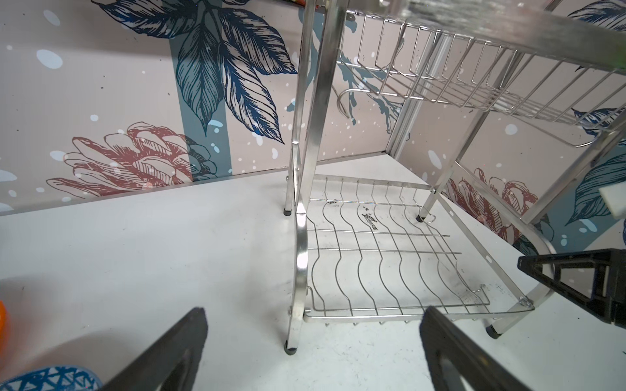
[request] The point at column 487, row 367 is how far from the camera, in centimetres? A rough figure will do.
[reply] 6 centimetres, roughly.
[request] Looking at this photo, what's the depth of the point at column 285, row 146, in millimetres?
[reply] Around 591 millimetres.
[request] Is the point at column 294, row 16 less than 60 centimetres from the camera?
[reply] Yes
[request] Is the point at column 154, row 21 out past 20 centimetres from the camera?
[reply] Yes
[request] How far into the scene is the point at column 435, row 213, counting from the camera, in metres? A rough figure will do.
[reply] It's roughly 0.55 metres from the lens.
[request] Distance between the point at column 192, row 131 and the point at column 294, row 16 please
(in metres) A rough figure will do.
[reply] Estimated: 0.30 metres.
